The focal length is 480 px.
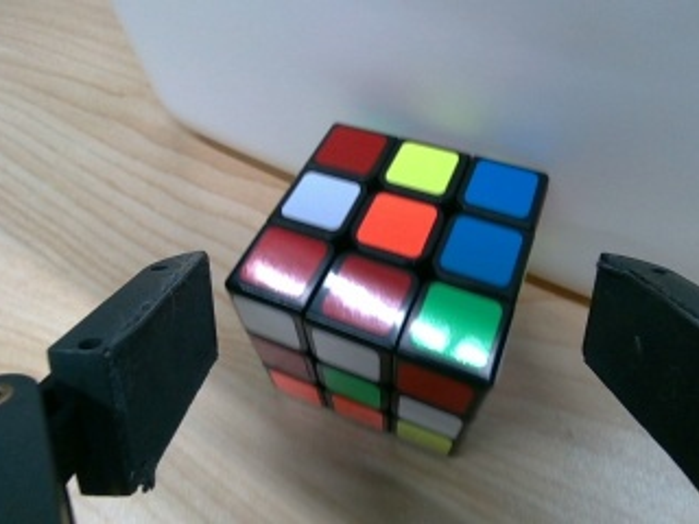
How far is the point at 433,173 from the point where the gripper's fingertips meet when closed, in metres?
0.03

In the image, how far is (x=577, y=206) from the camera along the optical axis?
11.5cm

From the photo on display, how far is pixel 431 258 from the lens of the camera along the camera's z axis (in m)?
0.10

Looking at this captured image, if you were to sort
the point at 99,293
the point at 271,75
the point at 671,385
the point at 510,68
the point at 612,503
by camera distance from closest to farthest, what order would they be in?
the point at 671,385 → the point at 510,68 → the point at 612,503 → the point at 271,75 → the point at 99,293

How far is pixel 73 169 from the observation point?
8.07 inches

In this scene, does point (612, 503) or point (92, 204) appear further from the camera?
point (92, 204)

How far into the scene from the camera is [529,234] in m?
0.10

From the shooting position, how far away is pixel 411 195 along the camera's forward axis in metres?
0.11

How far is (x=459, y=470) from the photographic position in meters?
0.13

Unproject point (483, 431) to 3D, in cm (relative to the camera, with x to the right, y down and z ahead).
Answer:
(3.8, 4.8, 13.3)

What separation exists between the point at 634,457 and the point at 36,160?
0.821ft

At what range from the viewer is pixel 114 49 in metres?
0.26

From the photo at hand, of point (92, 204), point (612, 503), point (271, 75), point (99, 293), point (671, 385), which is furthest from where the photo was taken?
point (92, 204)

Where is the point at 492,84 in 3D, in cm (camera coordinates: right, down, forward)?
(3.1, -3.8, 10.1)

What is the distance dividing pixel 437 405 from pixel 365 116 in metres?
0.08

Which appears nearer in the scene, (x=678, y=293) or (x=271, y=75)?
(x=678, y=293)

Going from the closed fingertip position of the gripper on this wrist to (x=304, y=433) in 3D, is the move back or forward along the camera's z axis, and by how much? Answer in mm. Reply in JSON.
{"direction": "forward", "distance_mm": 24}

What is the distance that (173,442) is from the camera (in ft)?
0.45

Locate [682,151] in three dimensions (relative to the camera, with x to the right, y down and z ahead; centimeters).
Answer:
(6.5, -2.1, 9.0)

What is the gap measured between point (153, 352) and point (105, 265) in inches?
4.73

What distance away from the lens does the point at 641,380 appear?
77 millimetres

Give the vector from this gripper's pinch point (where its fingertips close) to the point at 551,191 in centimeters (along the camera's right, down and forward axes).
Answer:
(3.8, -2.4, 0.3)

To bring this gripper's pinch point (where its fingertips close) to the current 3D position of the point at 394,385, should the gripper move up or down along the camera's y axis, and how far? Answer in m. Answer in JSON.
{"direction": "down", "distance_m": 0.020}

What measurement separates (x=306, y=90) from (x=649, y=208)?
9.4cm

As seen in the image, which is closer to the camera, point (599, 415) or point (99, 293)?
point (599, 415)

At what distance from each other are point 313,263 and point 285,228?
0.01 m

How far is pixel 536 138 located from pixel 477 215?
0.073ft
